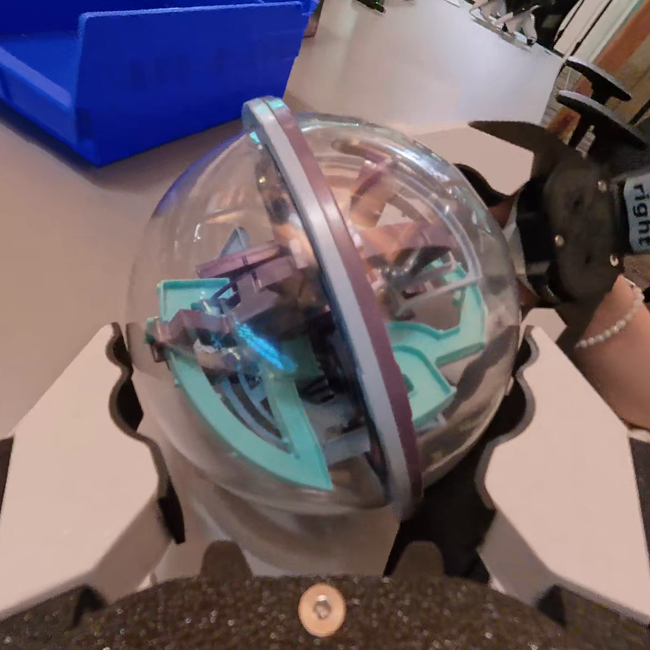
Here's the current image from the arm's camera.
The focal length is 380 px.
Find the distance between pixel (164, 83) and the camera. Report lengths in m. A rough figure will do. roughly 0.31 meters
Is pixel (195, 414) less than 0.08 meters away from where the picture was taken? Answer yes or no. no
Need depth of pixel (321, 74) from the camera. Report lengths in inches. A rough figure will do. roughly 23 inches
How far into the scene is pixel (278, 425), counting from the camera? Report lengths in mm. roughly 98 millimeters
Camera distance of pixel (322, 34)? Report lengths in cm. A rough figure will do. roughly 71 centimeters
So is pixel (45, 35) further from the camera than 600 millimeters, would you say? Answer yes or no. no
